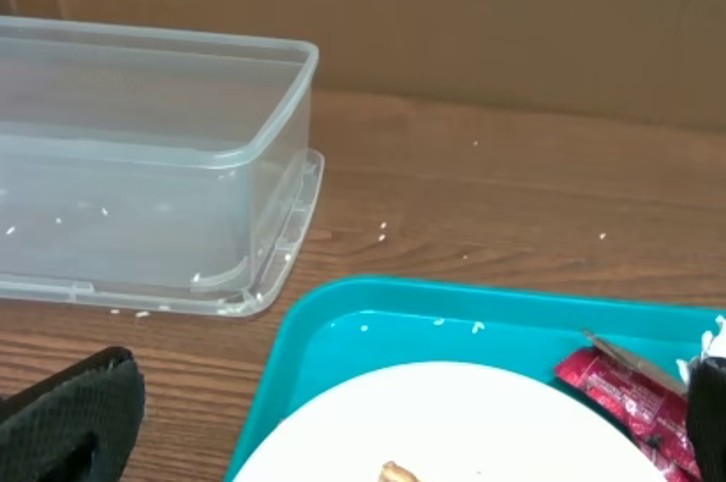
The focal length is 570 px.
Operator: Which of these is nearer to the robot's fingertips: the red wrapper at (637,398) or the white plate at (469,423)?
Robot: That's the white plate.
